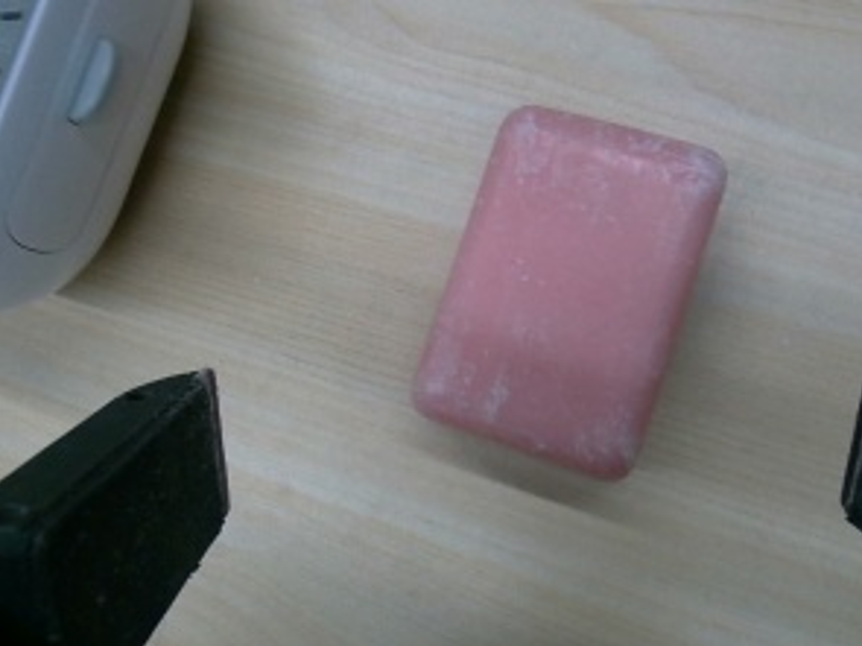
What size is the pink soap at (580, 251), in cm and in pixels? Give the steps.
Physical size ≈ 7.3 cm
Edges: (516, 444), (622, 125)
Apparent size = √((622 - 516)² + (444 - 125)²) = 336 px
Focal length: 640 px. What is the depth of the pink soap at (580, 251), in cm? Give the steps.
Distance from the camera = focal length × physical size / apparent size = 640 × 7.3 / 336 = 13.9 cm
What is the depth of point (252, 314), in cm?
18.2
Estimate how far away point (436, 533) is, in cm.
16.7
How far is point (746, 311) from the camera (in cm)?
15.9
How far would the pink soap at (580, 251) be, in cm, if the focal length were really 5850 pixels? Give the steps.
Distance from the camera = focal length × physical size / apparent size = 5850 × 7.3 / 336 = 127.1 cm
